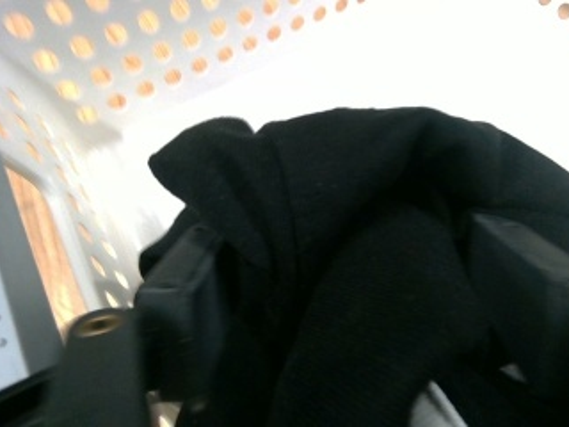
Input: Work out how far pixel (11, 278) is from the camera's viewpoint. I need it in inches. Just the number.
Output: 3.8
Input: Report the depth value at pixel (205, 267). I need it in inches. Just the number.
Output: 2.9
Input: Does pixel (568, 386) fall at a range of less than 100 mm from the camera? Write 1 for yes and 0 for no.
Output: 1
